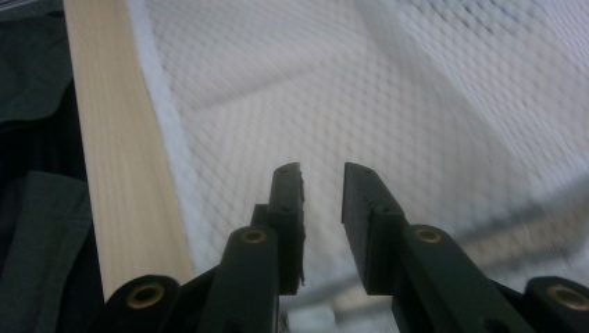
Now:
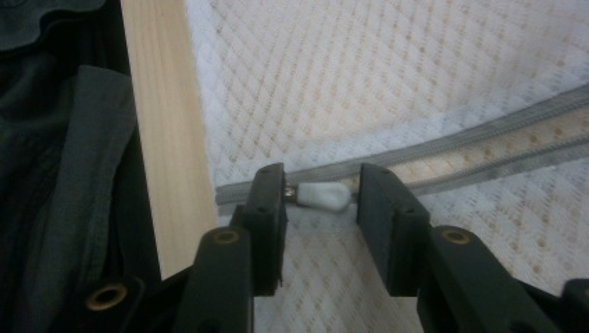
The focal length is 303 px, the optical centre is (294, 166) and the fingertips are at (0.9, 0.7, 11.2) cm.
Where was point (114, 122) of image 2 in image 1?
[66, 229]
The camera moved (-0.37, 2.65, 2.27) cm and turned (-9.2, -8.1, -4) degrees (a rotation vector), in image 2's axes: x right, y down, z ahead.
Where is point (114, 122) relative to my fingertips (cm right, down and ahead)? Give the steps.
Match in image 1: (66, 229)
Lens distortion: small
Corrected for the turn = (66, 229) rotated by (9.2, 8.1, 4) degrees = (128, 163)
Shift in y = 163 - 122 = 41 px
Pixels from centre = 163 - 166 = -3 px
Depth = (focal length * move down - pixels from centre * move ahead) / shift = (303 * 2.65 - (-3) * 2.27) / 41 = (802.95 - (-6.81)) / 41 = 809.76 / 41 = 19.8 cm
Right of the camera = (x - centre x) * depth / focal length = (114 - 294) * 19.8 / 303 = -11.8 cm
Down from the camera = (y - centre y) * depth / focal length = (122 - 166) * 19.8 / 303 = -2.9 cm
From the fingertips = (right, down, depth) - fingertips = (-11.8, -2.9, 19.8) - (0.9, 0.7, 11.2) = (-12.7, -3.6, 8.6) cm
Would the fingertips close on that exact spot? no
